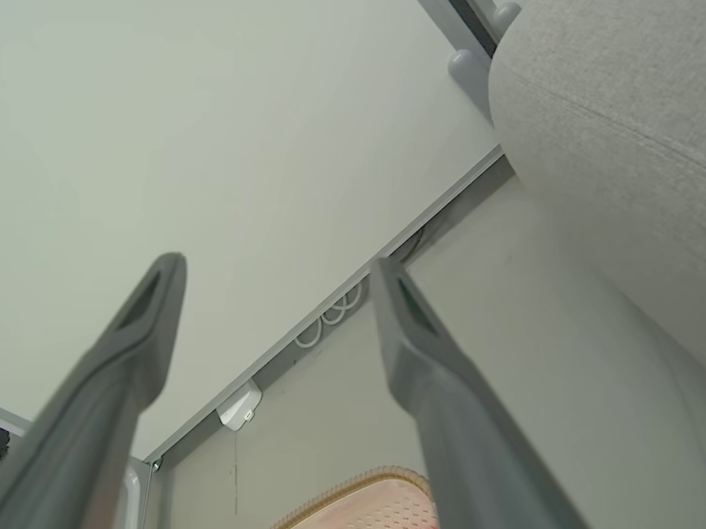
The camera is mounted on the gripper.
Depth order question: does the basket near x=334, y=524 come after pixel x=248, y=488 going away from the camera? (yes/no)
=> No
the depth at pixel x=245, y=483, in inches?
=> 31.6 inches
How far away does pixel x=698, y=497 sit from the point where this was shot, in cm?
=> 43.6 centimeters
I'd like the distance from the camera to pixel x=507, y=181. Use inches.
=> 32.1 inches
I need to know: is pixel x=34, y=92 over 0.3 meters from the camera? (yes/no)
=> Yes
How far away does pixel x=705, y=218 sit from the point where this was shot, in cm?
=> 23.0 centimeters
